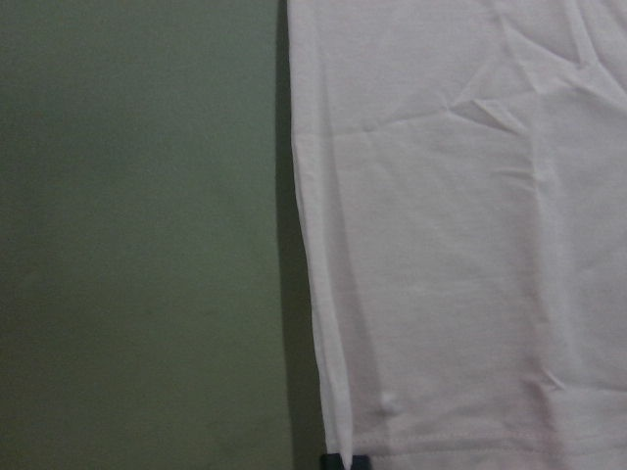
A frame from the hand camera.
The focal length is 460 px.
From where this photo was taken, how far away is the point at column 141, row 98? No need to be exact. Answer: 17 cm
Tell me the distance between the camera and the point at column 111, row 36. No need to be exact. Answer: 17 cm
the depth at the point at column 42, row 312? No need to be exact. Answer: 16 cm
the point at column 240, row 444 vs the point at column 507, row 80, which is further away Answer: the point at column 507, row 80
Quick one: depth of the point at column 441, row 348? No need to be exact. Answer: 18 cm
Guess how far the point at column 420, row 142 is from the lens. No need to be exact. Answer: 18 cm
What's the straight distance from the point at column 141, row 98 over to the point at column 111, row 36? No need to be exact. Answer: 3 cm
Report the point-to-point distance between the point at column 42, row 312 and the point at column 507, row 80. No need to be exact. Answer: 20 cm
